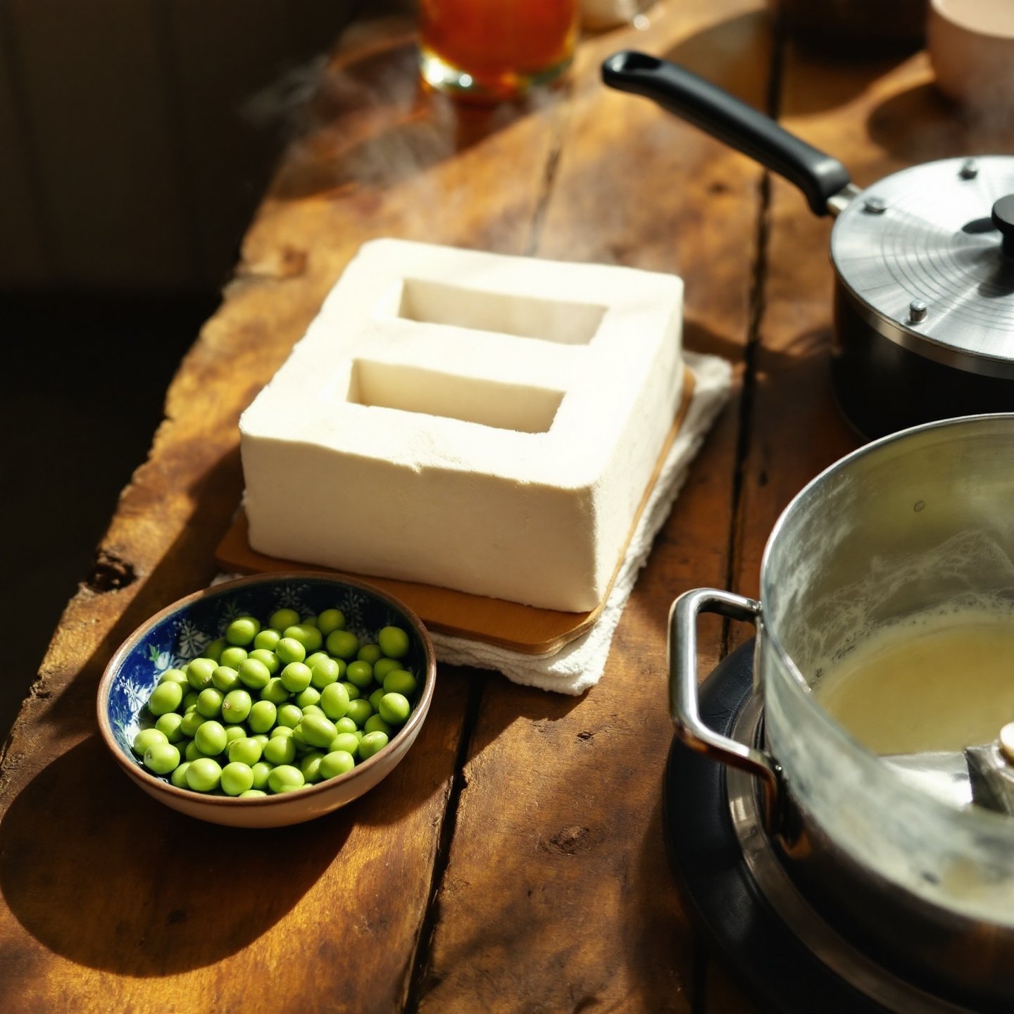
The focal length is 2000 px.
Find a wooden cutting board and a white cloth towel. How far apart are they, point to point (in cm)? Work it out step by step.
Wooden cutting board: pixel (451, 601), depth ≈ 76.1 cm
White cloth towel: pixel (658, 507), depth ≈ 80.9 cm
Difference across the image ≈ 9.0 cm
Depth difference = 80.9 − 76.1 = 4.8 cm
Total distance = √(difference across the image² + depth difference²) = √(9.0² + 4.8²) = 10.2 cm
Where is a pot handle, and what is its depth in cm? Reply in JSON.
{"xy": [730, 122], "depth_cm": 87.0}
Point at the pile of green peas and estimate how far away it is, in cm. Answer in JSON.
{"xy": [277, 705], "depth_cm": 71.3}
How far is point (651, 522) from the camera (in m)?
0.801
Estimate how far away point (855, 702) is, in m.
0.687
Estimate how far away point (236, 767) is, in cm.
67.8
